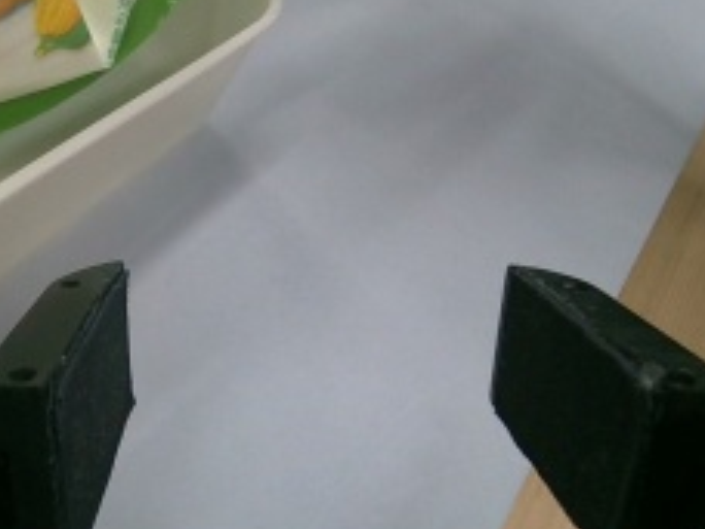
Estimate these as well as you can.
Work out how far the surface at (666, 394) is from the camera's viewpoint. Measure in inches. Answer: Depth: 3.0 in.
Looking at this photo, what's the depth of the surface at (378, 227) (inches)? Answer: The surface at (378, 227) sits about 9.0 in away.
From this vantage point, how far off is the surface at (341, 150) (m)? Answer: Roughly 0.240 m from the viewpoint.
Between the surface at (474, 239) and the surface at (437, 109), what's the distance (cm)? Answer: They're about 6.0 cm apart.
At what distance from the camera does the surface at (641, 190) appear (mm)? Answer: About 318 mm from the camera.
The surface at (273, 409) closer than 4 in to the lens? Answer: No
